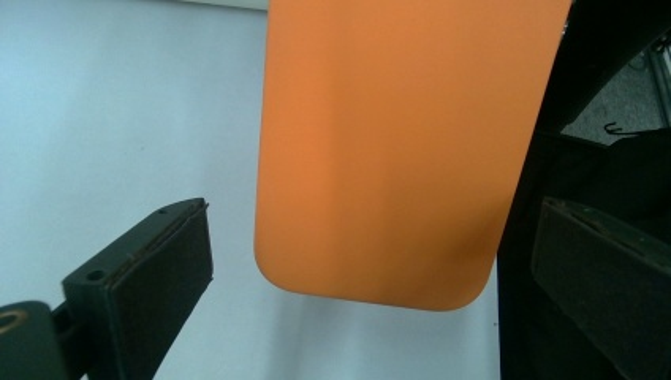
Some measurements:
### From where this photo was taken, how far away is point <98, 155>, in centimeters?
18.8 cm.

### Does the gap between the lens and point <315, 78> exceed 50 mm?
Yep.

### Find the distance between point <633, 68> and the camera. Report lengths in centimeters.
99.7 cm.

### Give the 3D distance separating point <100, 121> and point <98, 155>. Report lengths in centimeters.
2.3 cm.

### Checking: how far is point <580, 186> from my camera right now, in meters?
0.268 m.

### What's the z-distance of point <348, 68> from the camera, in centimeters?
9.0 cm.

